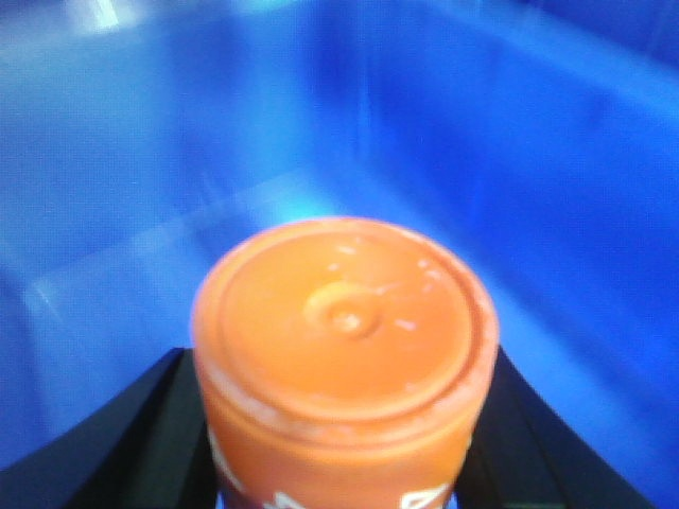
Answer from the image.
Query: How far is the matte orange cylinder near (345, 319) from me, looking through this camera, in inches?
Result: 3.2 inches
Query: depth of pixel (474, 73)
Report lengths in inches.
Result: 12.2 inches
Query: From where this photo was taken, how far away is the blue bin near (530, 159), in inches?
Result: 11.7 inches
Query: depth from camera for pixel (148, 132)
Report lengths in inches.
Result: 13.5 inches
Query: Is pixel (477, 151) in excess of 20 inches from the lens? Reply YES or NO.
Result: NO
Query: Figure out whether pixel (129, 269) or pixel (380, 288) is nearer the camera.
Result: Pixel (380, 288)
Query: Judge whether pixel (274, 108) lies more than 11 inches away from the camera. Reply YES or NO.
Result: YES
